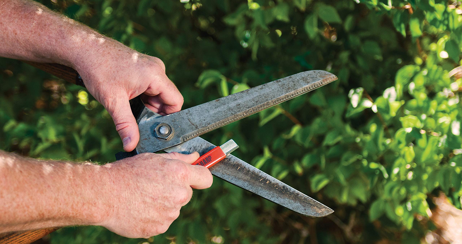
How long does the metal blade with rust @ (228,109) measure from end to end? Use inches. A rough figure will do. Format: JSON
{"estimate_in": 10}
